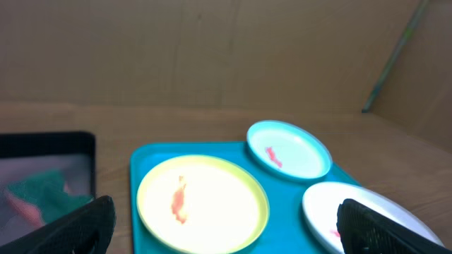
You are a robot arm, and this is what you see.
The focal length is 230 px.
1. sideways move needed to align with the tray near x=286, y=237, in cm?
Right 8.3 cm.
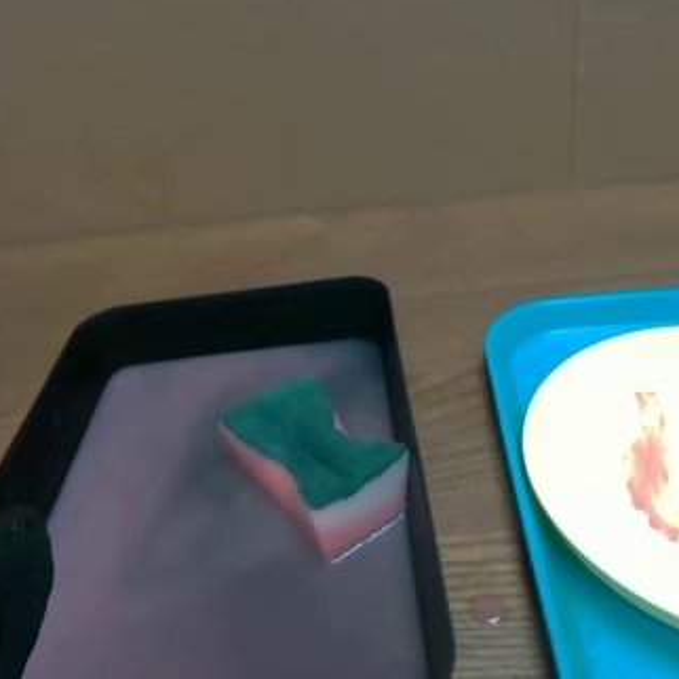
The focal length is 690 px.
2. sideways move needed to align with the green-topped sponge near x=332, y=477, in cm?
Left 2.2 cm.
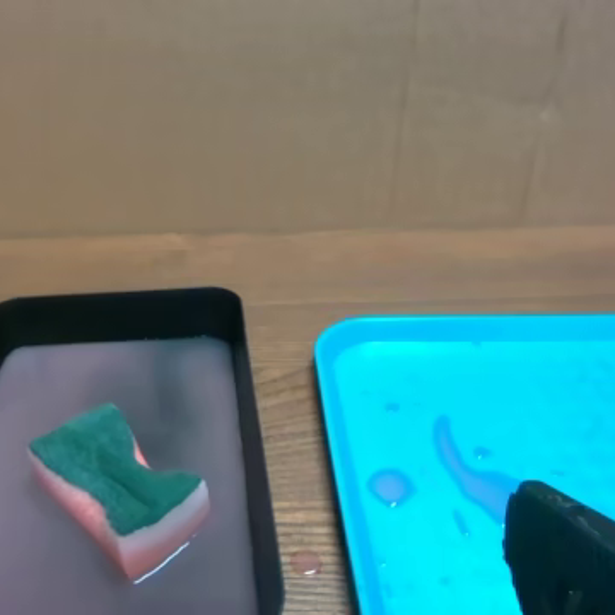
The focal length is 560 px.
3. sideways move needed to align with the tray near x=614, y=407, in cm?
Right 23.7 cm.
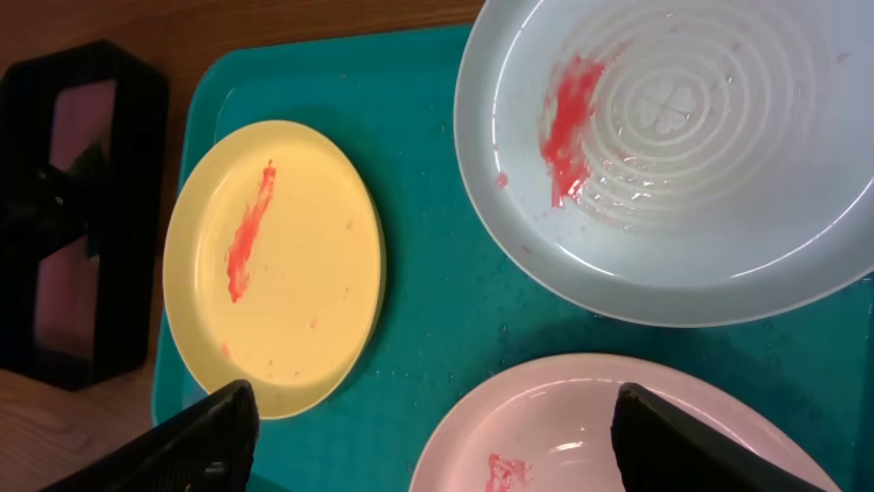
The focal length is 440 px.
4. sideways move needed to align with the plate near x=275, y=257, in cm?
Left 10.7 cm.
